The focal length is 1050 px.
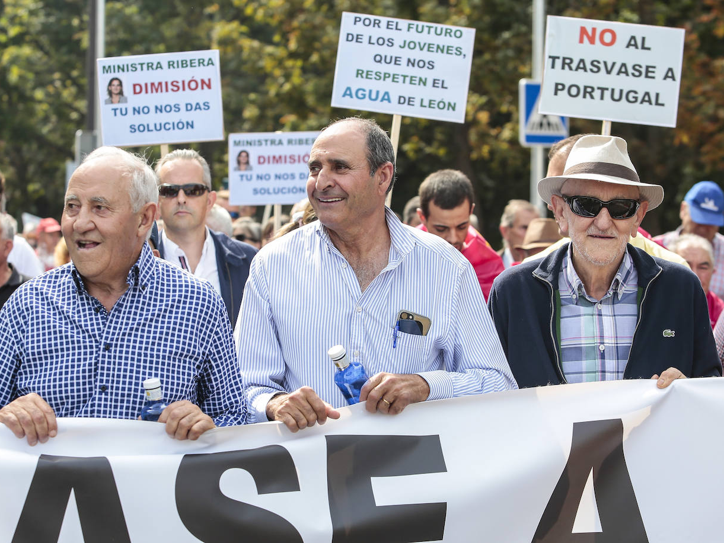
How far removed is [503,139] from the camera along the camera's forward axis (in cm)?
1945

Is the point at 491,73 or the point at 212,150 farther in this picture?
the point at 212,150

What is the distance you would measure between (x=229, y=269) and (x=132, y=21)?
22099mm

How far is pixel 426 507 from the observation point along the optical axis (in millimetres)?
3421

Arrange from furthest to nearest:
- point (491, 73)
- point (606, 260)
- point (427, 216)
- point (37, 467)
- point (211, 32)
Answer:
point (211, 32) → point (491, 73) → point (427, 216) → point (606, 260) → point (37, 467)

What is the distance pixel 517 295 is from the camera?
395 cm

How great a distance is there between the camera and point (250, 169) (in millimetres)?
9018

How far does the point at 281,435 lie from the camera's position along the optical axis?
3446 millimetres

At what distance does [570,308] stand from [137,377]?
1.63 m

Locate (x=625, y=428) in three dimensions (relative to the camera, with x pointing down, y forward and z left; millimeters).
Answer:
(540, 3608, -906)

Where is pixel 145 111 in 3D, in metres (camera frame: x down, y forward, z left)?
(-1.01, 6.63, 1.37)

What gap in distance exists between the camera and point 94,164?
3359mm

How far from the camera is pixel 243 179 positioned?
906cm

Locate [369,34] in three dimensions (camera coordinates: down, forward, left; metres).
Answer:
(-1.44, 6.33, -0.05)

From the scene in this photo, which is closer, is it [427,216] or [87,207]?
[87,207]

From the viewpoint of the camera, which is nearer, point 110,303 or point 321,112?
point 110,303

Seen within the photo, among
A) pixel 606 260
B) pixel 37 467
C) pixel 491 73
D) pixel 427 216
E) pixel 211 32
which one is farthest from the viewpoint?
pixel 211 32

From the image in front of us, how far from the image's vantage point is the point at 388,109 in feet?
20.9

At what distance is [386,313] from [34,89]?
27231mm

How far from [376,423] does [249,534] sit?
0.55 meters

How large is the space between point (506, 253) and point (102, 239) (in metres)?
6.30

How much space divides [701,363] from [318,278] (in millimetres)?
1466

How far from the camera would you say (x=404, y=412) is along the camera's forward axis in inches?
139
